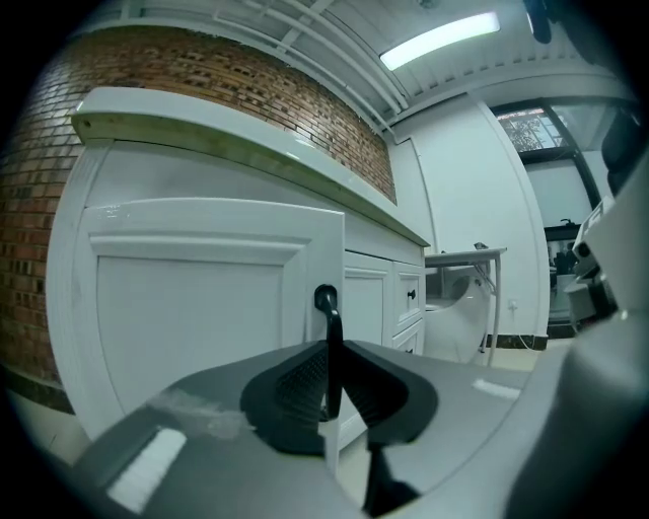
Subtracting the depth of the handle @ (328, 304) from that of the point at (216, 151) gives 23 mm.
The range from the camera to the point at (364, 311) is 316 mm.
In this image, the depth of the point at (450, 201) is roughly 1317 mm.
From the lens, the point at (415, 186) is about 1606 mm away.
